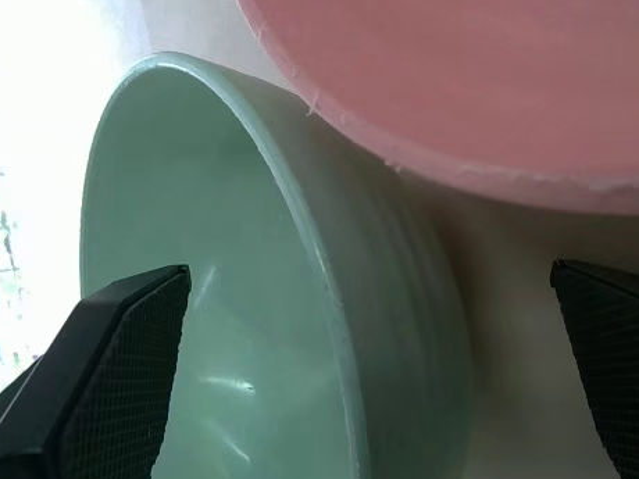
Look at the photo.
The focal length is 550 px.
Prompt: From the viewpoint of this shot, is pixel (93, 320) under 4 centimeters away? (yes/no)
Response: No

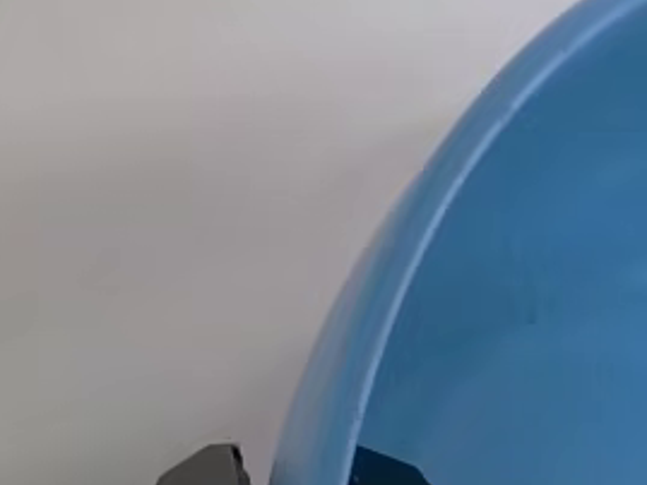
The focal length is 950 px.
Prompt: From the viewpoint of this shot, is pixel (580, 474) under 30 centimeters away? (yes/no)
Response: Yes

